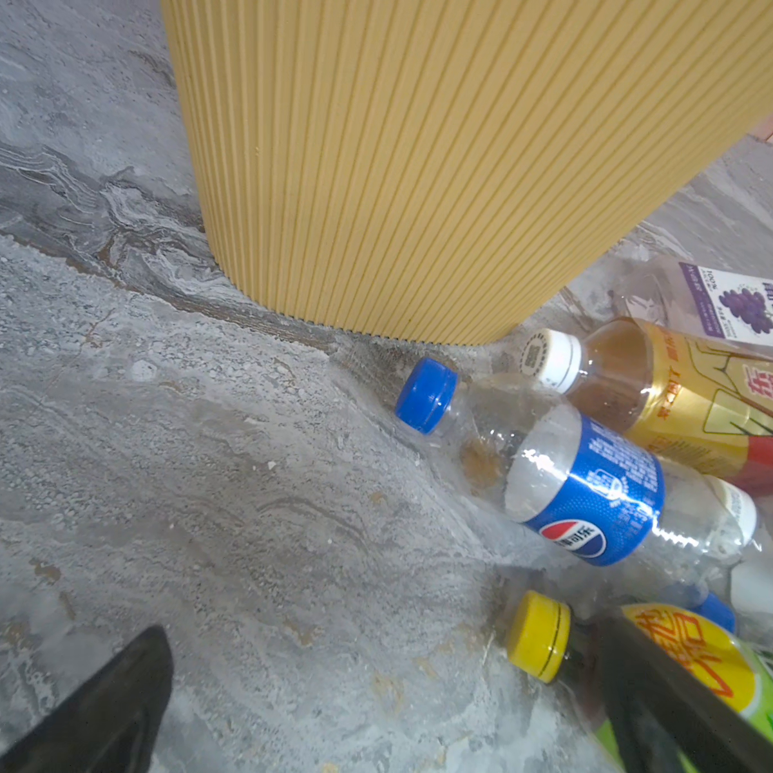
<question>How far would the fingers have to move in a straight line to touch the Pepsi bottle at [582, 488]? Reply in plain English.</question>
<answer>Around 11.7 cm to the Pepsi bottle at [582, 488].</answer>
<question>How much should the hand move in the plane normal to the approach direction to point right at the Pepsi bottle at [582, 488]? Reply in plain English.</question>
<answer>The gripper should go 8.2 cm to the right and 2.2 cm down.</answer>
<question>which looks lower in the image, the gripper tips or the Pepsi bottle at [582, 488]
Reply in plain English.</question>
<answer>The gripper tips are lower in the image.</answer>
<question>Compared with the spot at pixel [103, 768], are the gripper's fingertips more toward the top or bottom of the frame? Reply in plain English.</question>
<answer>The gripper's fingertips are nearer the top of the frame than the spot at pixel [103, 768].</answer>
